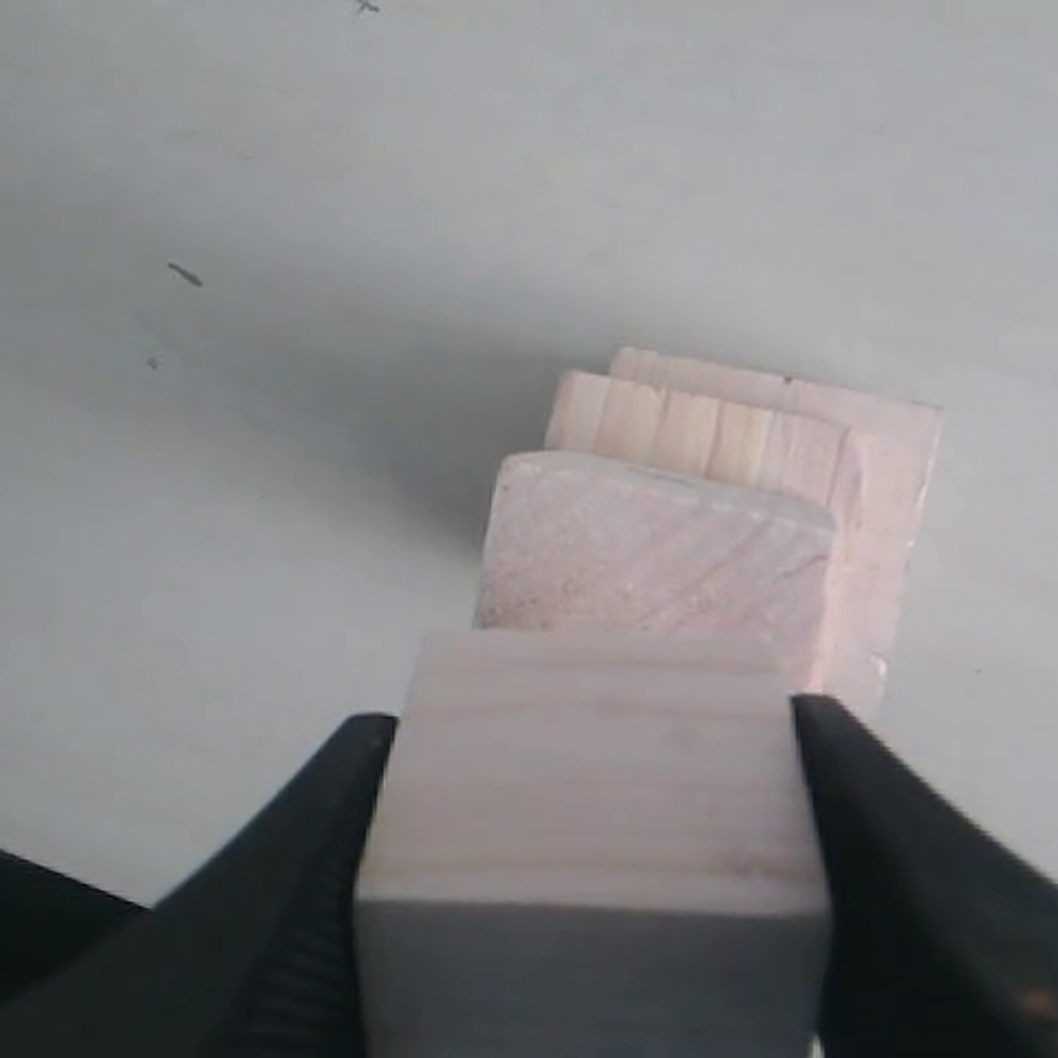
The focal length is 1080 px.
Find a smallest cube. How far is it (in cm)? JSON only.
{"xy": [591, 880], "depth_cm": 9.7}
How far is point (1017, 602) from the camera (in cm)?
32.8
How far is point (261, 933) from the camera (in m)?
0.076
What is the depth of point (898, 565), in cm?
25.6
